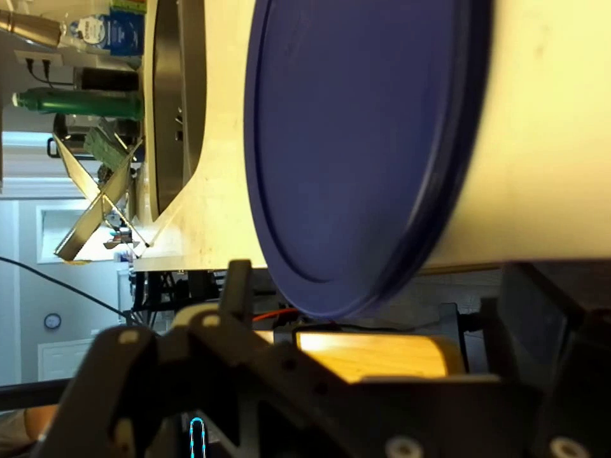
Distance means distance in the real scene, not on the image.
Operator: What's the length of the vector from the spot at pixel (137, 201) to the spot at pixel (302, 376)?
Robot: 152.0 centimeters
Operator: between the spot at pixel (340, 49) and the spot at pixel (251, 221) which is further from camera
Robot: the spot at pixel (251, 221)
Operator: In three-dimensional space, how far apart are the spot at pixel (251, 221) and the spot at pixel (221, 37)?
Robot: 15.6 centimeters
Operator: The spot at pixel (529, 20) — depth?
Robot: 10.4 centimeters
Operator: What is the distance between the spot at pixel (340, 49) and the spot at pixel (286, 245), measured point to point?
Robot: 9.7 centimeters
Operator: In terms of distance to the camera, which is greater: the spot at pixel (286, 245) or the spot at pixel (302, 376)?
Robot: the spot at pixel (286, 245)
